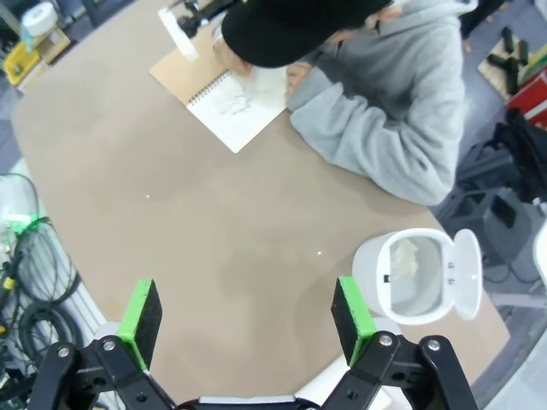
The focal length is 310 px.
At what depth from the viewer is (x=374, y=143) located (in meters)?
0.497

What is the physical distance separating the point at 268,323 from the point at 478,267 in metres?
0.347

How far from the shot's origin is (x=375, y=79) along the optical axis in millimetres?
564

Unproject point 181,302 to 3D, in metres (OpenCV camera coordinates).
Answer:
(-0.161, 0.159, 0.513)

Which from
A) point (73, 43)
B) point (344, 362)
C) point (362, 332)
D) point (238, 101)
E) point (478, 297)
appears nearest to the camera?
point (362, 332)

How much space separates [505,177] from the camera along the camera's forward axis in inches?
44.44

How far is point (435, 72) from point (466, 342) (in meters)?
0.511

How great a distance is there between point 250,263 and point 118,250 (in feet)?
0.819

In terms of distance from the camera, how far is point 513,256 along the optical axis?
999 millimetres

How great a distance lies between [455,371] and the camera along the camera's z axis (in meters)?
0.076

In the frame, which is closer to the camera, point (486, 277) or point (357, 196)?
point (357, 196)

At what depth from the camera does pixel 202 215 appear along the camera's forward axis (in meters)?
0.537

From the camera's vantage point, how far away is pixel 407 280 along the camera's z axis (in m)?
0.498

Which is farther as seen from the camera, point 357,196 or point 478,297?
point 357,196

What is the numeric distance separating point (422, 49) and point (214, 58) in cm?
40.5

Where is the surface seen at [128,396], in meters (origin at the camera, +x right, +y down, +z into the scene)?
(-0.040, 0.051, 0.068)

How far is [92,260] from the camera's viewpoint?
0.522 m

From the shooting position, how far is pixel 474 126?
153.8 centimetres

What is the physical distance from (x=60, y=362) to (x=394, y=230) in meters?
0.542

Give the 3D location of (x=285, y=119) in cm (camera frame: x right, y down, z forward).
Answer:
(2.1, -17.3, 56.5)

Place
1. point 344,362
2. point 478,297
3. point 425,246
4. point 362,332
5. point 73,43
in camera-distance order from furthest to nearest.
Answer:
point 73,43 > point 344,362 > point 425,246 > point 478,297 > point 362,332

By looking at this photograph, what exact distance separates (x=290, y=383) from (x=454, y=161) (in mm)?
479

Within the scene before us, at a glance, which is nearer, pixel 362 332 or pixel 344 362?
pixel 362 332
